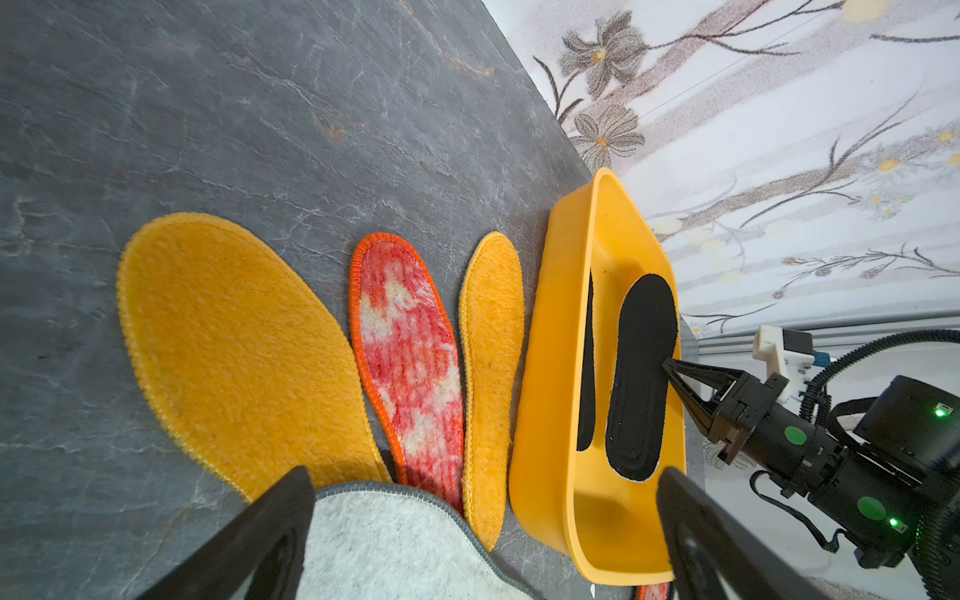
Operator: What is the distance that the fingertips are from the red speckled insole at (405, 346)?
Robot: around 0.137 metres
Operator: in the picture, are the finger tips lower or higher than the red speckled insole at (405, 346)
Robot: lower
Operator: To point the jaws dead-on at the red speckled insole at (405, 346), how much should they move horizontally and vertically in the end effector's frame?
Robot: left 0.054 metres, down 0.039 metres
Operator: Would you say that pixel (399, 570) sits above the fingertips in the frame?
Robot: no
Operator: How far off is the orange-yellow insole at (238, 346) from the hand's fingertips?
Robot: around 0.134 metres
